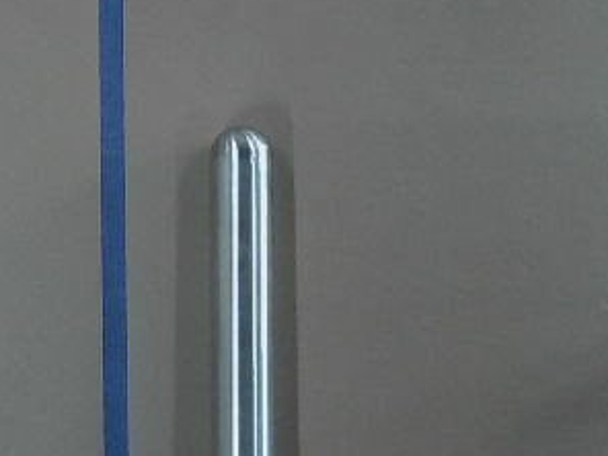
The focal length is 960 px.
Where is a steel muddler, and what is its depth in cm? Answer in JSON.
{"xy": [243, 358], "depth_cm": 37.5}
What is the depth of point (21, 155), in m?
0.383
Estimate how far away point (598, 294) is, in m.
0.398
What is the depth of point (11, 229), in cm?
38.3
